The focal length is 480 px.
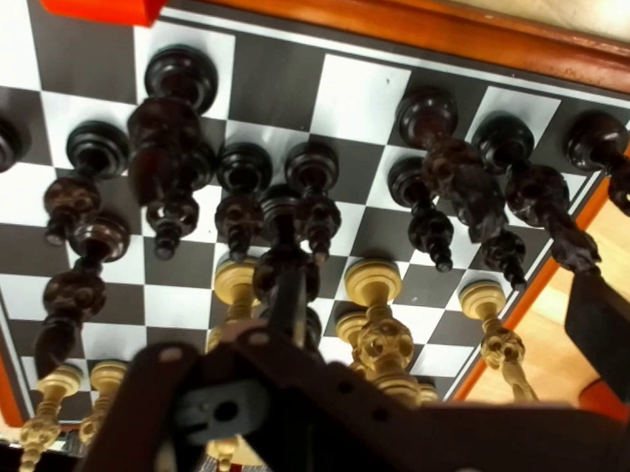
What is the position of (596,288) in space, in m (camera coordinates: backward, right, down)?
(-0.139, 0.085, 0.016)

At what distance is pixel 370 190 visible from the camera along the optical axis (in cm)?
25.9

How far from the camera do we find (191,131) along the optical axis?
176mm

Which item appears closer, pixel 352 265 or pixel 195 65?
pixel 195 65

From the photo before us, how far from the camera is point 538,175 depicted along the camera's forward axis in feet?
0.651

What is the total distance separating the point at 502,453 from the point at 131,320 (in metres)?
0.282

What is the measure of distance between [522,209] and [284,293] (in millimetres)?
121

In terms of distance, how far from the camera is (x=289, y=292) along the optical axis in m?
0.139

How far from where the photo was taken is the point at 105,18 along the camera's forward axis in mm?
151

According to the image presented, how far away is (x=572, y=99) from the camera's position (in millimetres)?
229

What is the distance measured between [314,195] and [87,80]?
0.357 feet

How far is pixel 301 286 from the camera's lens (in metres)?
0.144

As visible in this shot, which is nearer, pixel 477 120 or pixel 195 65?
pixel 195 65

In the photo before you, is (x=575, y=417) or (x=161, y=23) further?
(x=161, y=23)

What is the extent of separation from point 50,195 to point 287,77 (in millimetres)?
108

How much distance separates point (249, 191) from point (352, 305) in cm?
12.8

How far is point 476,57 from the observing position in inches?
8.52

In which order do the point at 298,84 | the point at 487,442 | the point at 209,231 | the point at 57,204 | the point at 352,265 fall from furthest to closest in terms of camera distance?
1. the point at 352,265
2. the point at 209,231
3. the point at 298,84
4. the point at 57,204
5. the point at 487,442

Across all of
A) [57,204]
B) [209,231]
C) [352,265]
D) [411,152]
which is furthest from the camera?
[352,265]

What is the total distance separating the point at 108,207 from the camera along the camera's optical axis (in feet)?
0.850

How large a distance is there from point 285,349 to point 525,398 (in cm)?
19.3

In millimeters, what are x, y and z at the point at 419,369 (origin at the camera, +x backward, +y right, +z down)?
(-374, 83, 105)

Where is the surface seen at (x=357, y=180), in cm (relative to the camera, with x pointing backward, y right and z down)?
(-25.5, 2.3, -2.9)
